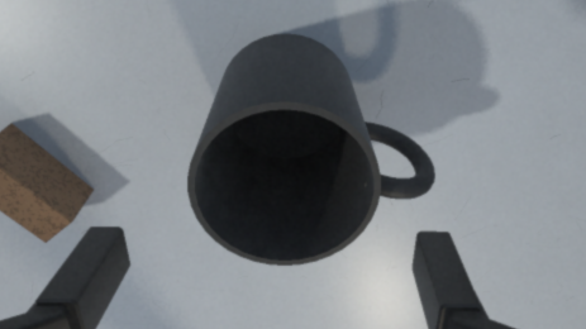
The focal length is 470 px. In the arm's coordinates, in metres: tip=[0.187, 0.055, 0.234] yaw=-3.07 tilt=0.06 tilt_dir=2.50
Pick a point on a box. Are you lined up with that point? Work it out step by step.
Box: at (24, 182)
Spot straight below the gripper: (282, 53)
Gap right in the image ≈ -0.142 m
Gap up in the image ≈ -0.065 m
Image right, in the arm's axes = (cos(yaw), sin(yaw)) = (cos(-3.07), sin(-3.07)) = (-0.997, -0.072)
Image up, in the arm's axes = (-sin(yaw), cos(yaw)) = (0.072, -0.997)
Move = gap right * image right + gap up * image up = -0.142 * (-0.997, -0.072) + (-0.065) * (0.072, -0.997) = (0.137, 0.075) m
Goal = tip + move = (0.187, 0.055) + (0.137, 0.075) = (0.324, 0.130) m
Length of the move = sqrt(0.137^2 + 0.075^2) = 0.156 m
Lined up (within 0.02 m)? 0.156 >= 0.02, so no
